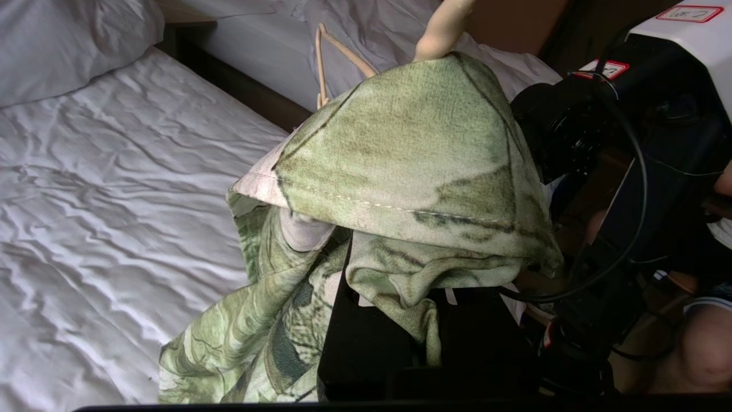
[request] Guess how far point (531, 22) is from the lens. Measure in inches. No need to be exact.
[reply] Around 79 in
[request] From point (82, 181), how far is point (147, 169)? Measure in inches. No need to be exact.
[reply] Around 4 in
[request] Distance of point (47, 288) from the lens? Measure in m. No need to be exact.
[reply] Around 0.48 m
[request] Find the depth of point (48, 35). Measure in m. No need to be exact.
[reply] Around 0.74 m
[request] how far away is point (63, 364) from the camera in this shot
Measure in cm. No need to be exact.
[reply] Around 43 cm
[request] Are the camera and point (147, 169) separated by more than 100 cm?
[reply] No
